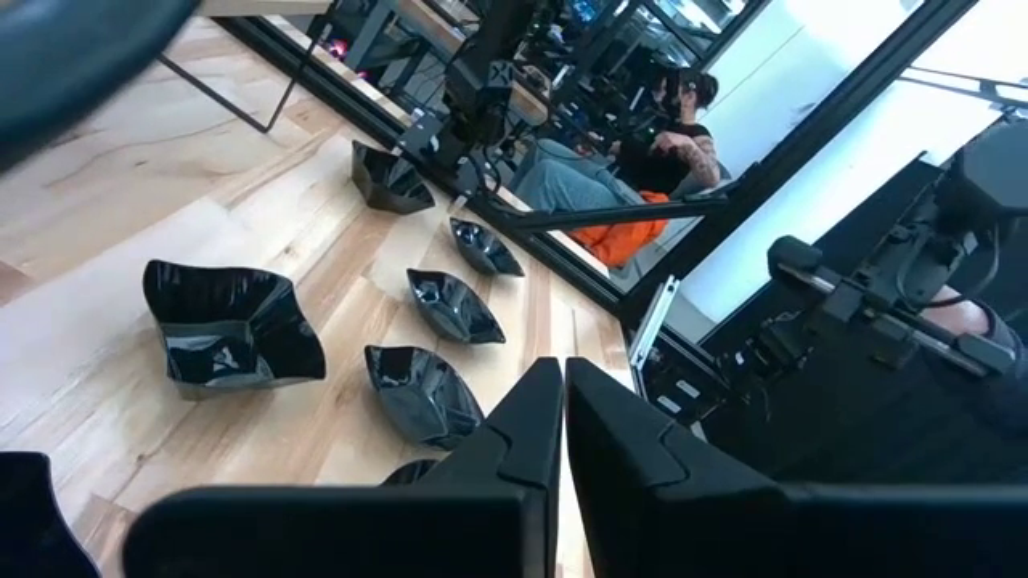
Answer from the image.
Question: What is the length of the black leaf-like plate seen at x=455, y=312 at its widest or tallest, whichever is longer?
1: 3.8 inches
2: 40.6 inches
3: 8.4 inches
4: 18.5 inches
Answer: 1: 3.8 inches

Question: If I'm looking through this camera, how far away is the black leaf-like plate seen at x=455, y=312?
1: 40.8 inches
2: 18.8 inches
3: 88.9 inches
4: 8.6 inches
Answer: 2: 18.8 inches

